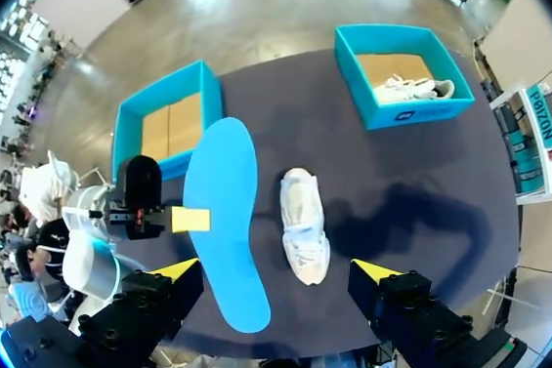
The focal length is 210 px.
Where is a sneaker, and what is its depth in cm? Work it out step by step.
Pixel: (307, 246)
Edge pixels: (284, 229), (323, 223)
Size in the image = √((323 − 284)² + (229 − 223)²) = 39 px
Real size ≈ 7.9 cm
Distance = focal length × real size ÷ size in the image = 210 × 7.9 ÷ 39 = 42.5 cm
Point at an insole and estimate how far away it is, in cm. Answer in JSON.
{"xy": [222, 173], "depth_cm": 21.0}
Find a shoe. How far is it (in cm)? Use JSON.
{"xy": [396, 90], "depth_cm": 44.6}
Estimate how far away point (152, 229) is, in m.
0.214
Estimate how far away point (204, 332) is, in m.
0.540
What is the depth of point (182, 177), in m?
0.612
